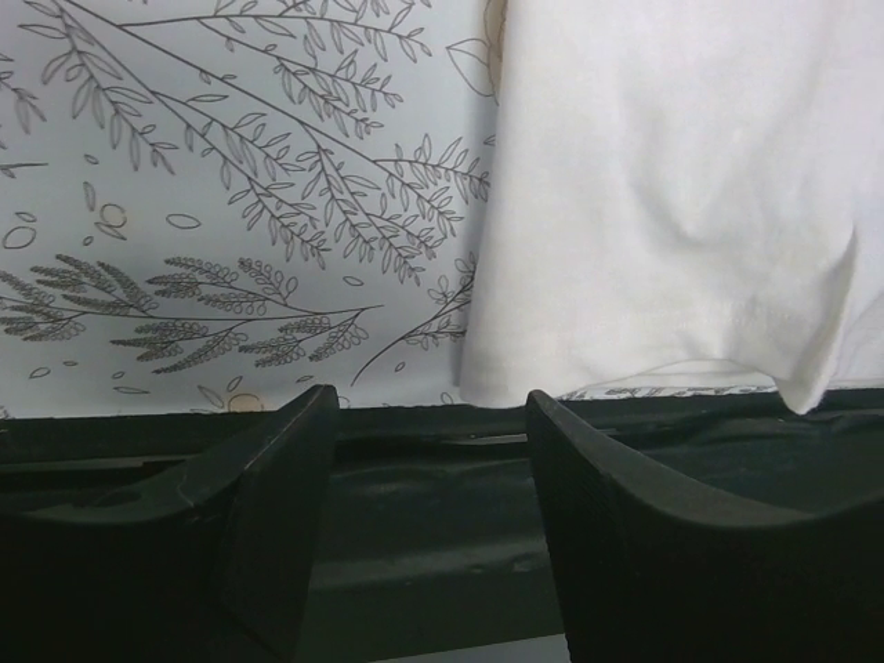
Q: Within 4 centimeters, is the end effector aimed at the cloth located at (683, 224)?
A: No.
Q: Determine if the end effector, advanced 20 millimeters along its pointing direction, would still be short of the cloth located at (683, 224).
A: Yes.
